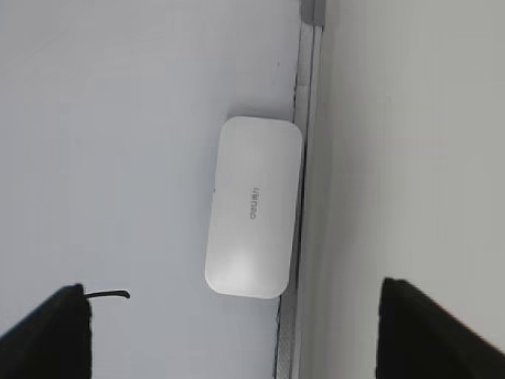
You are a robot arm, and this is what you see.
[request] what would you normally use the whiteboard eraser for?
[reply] wiping marker off a whiteboard
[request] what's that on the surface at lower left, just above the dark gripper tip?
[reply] It's a short, thin black line, like a pen stroke.
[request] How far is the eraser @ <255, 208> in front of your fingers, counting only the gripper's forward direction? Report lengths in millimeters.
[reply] 273 mm
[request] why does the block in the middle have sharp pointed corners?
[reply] it doesn't, they're rounded
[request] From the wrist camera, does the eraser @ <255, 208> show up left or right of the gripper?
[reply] Right
